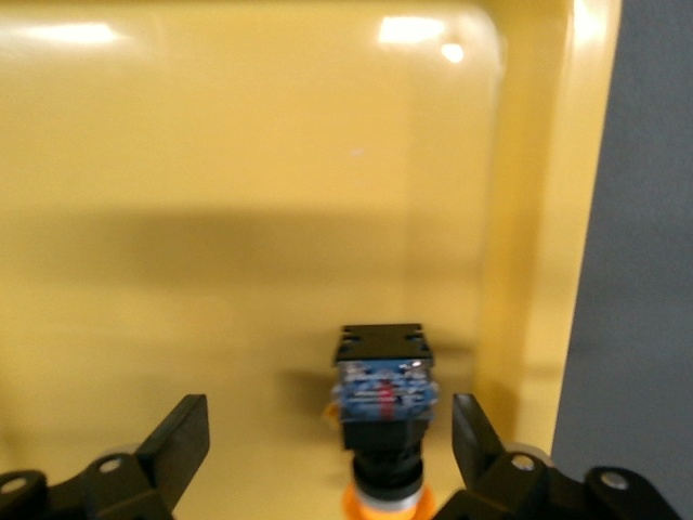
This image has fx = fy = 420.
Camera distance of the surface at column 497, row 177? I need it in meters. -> roughly 0.151m
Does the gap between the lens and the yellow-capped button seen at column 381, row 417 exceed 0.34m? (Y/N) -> N
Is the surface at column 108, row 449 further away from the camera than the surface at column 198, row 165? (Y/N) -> Y
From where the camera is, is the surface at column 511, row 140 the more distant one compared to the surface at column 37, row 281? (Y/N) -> N
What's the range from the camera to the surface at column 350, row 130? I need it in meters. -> roughly 0.149m
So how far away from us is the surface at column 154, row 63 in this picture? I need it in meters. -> roughly 0.145m
